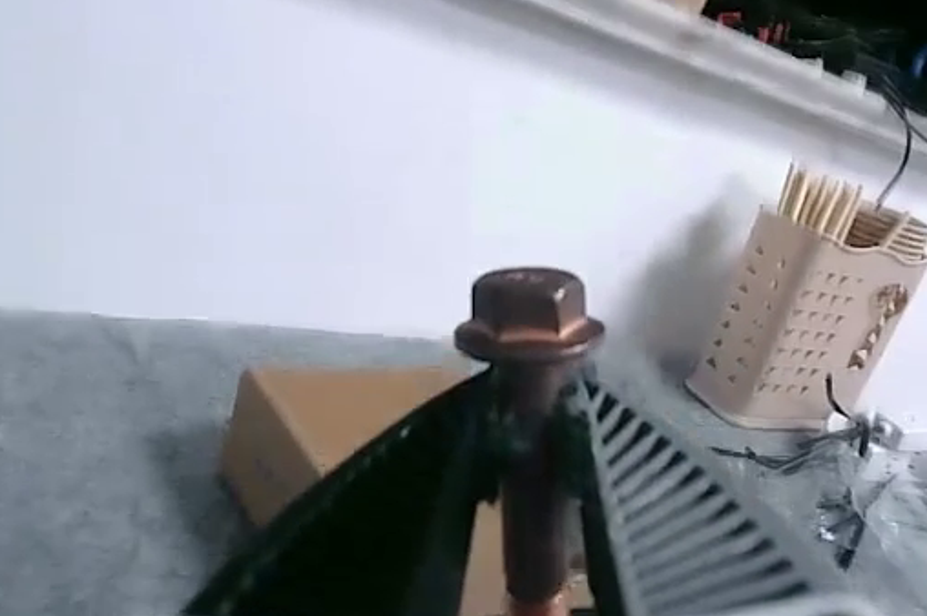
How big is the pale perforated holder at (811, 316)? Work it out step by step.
Actual size ≈ 14.7 cm
Edges: (763, 427), (841, 244)
Size in the image = √((841 - 763)² + (427 - 244)²) = 199 px
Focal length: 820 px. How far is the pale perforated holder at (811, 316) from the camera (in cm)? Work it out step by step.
Distance = focal length · actual size / size in the image = 820 · 14.7 / 199 = 60.6 cm
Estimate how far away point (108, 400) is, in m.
0.376
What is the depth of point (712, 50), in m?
0.566
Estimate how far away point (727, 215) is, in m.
0.669
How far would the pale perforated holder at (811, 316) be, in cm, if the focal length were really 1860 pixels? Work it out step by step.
Distance = focal length · actual size / size in the image = 1860 · 14.7 / 199 = 137.4 cm
